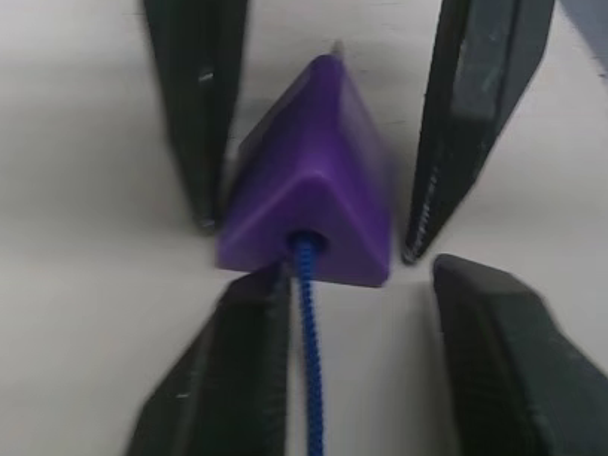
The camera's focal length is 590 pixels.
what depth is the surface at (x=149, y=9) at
Roughly 98 mm
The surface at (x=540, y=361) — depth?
Roughly 65 mm
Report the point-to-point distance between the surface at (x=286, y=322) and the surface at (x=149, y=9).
Roughly 57 mm
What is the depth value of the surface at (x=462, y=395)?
Roughly 78 mm
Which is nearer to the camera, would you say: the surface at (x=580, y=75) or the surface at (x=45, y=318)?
The surface at (x=45, y=318)
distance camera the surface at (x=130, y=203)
Roughly 114 mm
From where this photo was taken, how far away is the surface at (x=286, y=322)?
Roughly 85 mm
